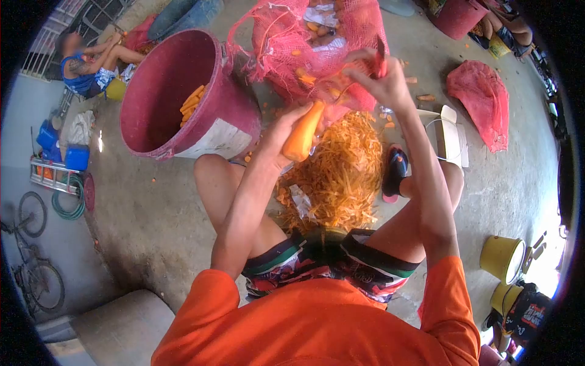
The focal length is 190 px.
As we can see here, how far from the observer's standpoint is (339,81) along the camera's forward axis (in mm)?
291

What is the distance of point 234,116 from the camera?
0.576 meters

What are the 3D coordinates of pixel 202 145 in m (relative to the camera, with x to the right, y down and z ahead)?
(-0.257, -0.117, 0.532)

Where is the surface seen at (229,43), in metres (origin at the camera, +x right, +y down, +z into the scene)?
(-0.159, -0.398, 0.408)

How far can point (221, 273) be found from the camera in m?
0.322

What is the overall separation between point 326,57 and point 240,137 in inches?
17.82

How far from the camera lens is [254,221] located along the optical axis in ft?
1.129

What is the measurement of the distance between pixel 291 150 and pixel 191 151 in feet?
1.278

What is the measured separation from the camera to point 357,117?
31.65 inches

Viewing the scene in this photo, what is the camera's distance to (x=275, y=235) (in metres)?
0.445

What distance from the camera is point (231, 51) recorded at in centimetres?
40.6

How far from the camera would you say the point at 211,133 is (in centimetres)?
51.7

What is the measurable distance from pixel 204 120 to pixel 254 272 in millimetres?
397

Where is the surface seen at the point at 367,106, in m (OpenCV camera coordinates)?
(0.204, -0.191, 0.410)

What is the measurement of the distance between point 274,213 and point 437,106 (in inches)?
41.84

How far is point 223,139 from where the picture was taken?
0.607 meters

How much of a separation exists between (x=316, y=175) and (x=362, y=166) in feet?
0.631

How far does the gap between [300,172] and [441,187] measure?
62.4 cm
